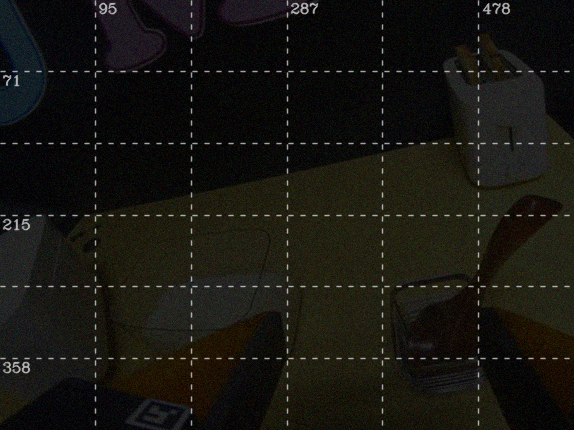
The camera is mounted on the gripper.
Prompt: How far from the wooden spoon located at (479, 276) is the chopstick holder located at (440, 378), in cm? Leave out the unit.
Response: 11.5

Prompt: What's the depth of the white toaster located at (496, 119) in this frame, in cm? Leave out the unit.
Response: 42.3

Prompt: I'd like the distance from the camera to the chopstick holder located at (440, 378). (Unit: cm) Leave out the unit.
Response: 28.5

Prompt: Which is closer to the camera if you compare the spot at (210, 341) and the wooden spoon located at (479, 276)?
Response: spot at (210, 341)

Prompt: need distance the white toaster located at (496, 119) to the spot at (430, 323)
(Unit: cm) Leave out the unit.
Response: 30.9

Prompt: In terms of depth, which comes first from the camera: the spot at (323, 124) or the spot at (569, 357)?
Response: spot at (569, 357)

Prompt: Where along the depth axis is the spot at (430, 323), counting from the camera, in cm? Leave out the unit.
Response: 30.4

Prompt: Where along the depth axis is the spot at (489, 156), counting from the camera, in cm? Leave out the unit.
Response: 46.7

